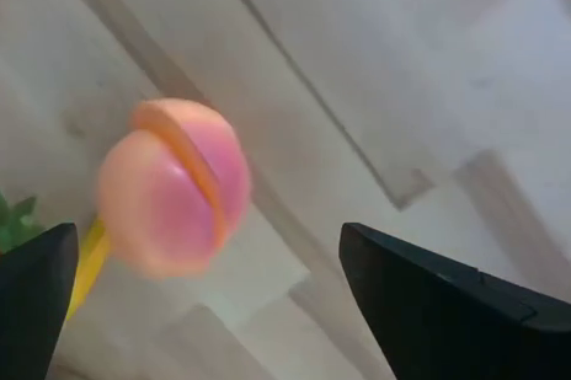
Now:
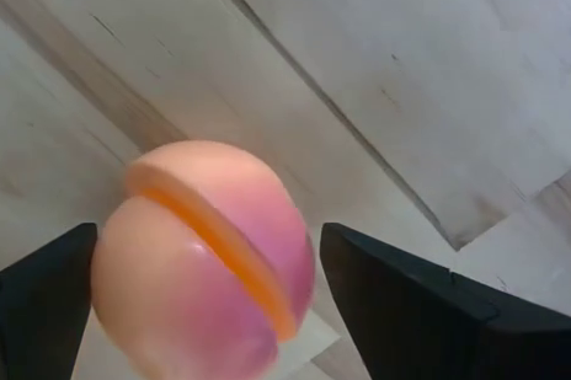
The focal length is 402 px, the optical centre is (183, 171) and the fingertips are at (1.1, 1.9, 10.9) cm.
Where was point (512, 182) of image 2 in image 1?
[438, 161]
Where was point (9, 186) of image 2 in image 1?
[73, 130]
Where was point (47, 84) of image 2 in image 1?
[114, 55]
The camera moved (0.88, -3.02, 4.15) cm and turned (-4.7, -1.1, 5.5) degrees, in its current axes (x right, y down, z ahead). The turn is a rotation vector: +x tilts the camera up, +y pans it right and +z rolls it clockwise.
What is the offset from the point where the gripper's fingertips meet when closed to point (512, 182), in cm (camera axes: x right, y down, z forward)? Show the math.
Match in image 1: (438, 161)
Lens distortion: small
Corrected for the turn = (438, 161) rotated by (4.7, 1.1, -5.5) degrees = (447, 102)
Parallax in y = 102 - 182 = -80 px
Pixels from centre = 102 - 171 = -69 px
Depth = (focal length * move down - pixels from centre * move ahead) / parallax = (402 * (-3.02) - (-69) * 4.15) / (-80) = (-1214.04 - (-286.35)) / (-80) = -927.69 / (-80) = 11.6 cm
Right of the camera = (x - centre x) * depth / focal length = (512 - 183) * 11.6 / 402 = 9.5 cm
Down from the camera = (y - centre y) * depth / focal length = (182 - 171) * 11.6 / 402 = 0.3 cm
From the fingertips = (right, down, depth) - fingertips = (9.5, 0.3, 11.6) - (1.1, 1.9, 10.9) = (8.4, -1.6, 0.7) cm
Between the fingers? no
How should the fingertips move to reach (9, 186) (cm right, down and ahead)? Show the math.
Match in image 1: (73, 130)
Lens distortion: small
Corrected for the turn = (73, 130) rotated by (4.7, 1.1, -5.5) degrees = (75, 107)
Parallax in y = 107 - 186 = -79 px
Pixels from centre = 107 - 171 = -64 px
Depth = (focal length * move down - pixels from centre * move ahead) / parallax = (402 * (-3.02) - (-64) * 4.15) / (-79) = (-1214.04 - (-265.6)) / (-79) = -948.44 / (-79) = 12.0 cm
Right of the camera = (x - centre x) * depth / focal length = (9 - 183) * 12.0 / 402 = -5.2 cm
Down from the camera = (y - centre y) * depth / focal length = (186 - 171) * 12.0 / 402 = 0.4 cm
From the fingertips = (right, down, depth) - fingertips = (-5.2, 0.4, 12.0) - (1.1, 1.9, 10.9) = (-6.3, -1.5, 1.1) cm
Between the fingers? no
